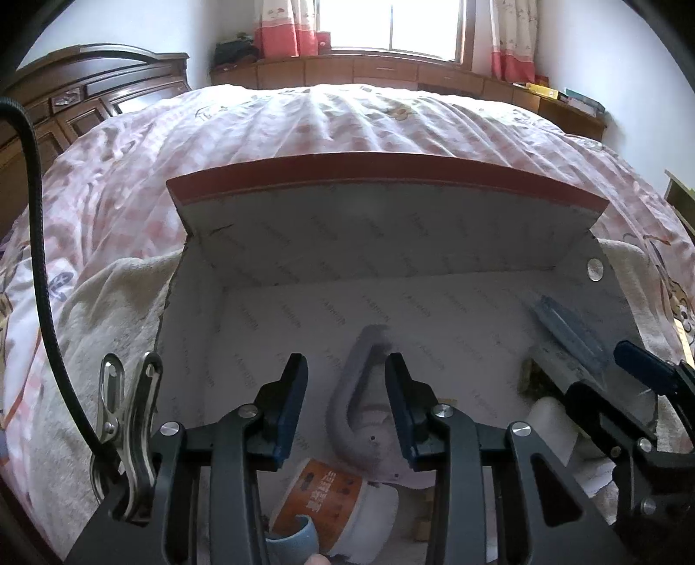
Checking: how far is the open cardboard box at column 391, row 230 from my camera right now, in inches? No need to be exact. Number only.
6
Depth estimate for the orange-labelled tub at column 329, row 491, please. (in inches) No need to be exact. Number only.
3
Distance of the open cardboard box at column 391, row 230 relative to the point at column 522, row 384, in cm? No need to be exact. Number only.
12
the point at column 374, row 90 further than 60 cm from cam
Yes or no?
Yes.
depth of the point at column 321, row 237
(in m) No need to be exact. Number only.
0.14
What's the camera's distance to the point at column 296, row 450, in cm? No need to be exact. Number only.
12
